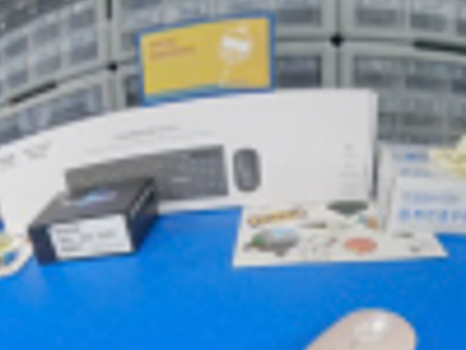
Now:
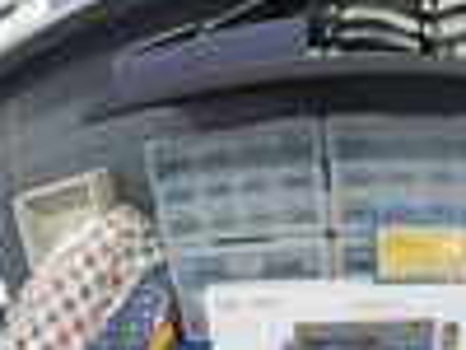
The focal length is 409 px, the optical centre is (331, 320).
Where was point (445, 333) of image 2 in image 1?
[240, 166]
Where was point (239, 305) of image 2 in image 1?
[15, 159]
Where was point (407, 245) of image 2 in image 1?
[177, 50]
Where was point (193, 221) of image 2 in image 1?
out of view
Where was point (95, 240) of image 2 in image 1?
out of view
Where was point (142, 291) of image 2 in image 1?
out of view
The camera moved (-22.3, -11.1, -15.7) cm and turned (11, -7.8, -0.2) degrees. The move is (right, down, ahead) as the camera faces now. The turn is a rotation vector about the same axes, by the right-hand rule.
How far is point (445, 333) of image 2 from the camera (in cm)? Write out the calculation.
In image 1: (240, 166)
Lens distortion: too large to triangulate
Depth by eye ≈ 63.8 cm
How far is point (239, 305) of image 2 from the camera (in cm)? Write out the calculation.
In image 1: (15, 159)
Lens distortion: too large to triangulate
Depth by eye ≈ 63.7 cm
